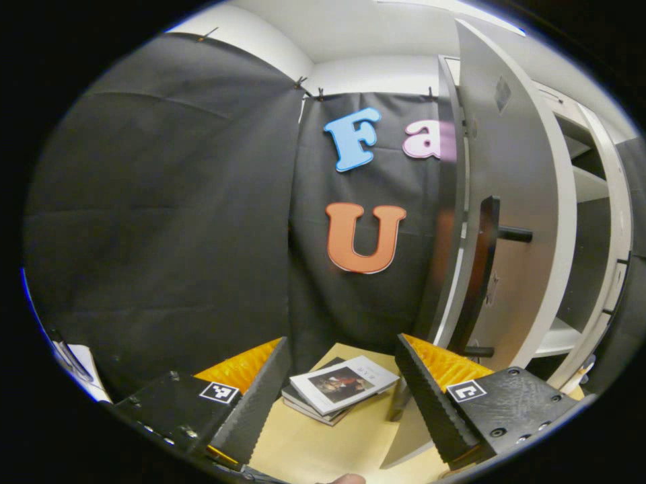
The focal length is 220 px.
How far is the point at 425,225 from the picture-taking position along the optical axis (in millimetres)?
770

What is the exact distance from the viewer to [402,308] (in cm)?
80.9

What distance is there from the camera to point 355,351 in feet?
2.698

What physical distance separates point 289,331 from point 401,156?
103.0 cm

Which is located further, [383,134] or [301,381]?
[383,134]

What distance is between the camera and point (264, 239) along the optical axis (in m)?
0.802

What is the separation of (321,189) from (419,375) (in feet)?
2.905

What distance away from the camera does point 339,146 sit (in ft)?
2.850

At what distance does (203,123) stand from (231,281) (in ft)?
2.053

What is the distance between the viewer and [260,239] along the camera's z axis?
785mm

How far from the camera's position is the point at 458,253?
0.953 feet

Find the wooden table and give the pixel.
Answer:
(319,444)

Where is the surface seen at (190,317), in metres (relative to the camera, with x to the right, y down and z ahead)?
(-0.460, 0.285, 0.591)

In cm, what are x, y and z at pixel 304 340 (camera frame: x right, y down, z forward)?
(-10.8, 57.8, 100.7)

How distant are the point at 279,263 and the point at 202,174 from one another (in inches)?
19.57

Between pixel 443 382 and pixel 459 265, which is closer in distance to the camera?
pixel 443 382

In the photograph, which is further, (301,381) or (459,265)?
(301,381)

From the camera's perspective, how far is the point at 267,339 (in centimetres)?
83.3
